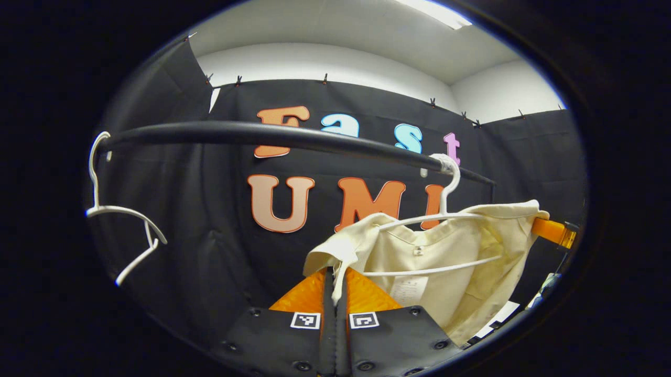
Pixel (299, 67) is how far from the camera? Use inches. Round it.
34 in
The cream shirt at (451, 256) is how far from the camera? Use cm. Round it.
17 cm
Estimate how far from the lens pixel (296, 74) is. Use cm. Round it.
85 cm
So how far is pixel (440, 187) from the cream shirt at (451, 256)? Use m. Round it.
0.73 m
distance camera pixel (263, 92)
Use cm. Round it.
79 cm
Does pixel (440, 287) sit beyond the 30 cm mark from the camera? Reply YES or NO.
NO
